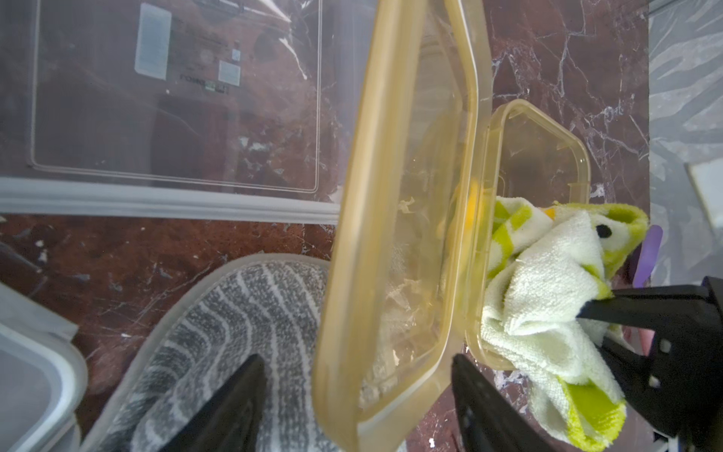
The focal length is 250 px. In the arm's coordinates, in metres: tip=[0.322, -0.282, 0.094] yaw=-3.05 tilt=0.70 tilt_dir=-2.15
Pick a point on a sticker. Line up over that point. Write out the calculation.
Sticker: at (154, 24)
Spot straight below the gripper: (303, 313)
Gap right in the picture ~ -0.081 m
Gap up in the picture ~ 0.152 m
Picture right, in the arm's axes = (cos(yaw), sin(yaw)) = (cos(-3.05), sin(-3.05)) = (-0.996, -0.091)
Picture up, in the arm's axes = (-sin(yaw), cos(yaw)) = (0.091, -0.996)
Move = gap right * picture right + gap up * picture up = -0.081 * (-0.996, -0.091) + 0.152 * (0.091, -0.996) = (0.095, -0.144) m
New position = tip + move = (0.322, -0.282) + (0.095, -0.144) = (0.417, -0.426) m
Length of the move = sqrt(0.095**2 + (-0.144)**2) = 0.173 m
Already lined up (within 0.02 m)? 0.173 >= 0.02, so no
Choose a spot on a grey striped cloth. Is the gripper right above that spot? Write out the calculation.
Grey striped cloth: at (249, 311)
Spot straight below the gripper: (303, 313)
Gap right in the picture ~ -0.034 m
Gap up in the picture ~ 0.010 m
Picture right, in the arm's axes = (cos(yaw), sin(yaw)) = (cos(-3.05), sin(-3.05)) = (-0.996, -0.091)
Picture up, in the arm's axes = (-sin(yaw), cos(yaw)) = (0.091, -0.996)
Move = gap right * picture right + gap up * picture up = -0.034 * (-0.996, -0.091) + 0.010 * (0.091, -0.996) = (0.035, -0.007) m
New position = tip + move = (0.322, -0.282) + (0.035, -0.007) = (0.357, -0.289) m
Length of the move = sqrt(0.035**2 + (-0.007)**2) = 0.036 m
Lined up (within 0.02 m)? 0.036 >= 0.02, so no
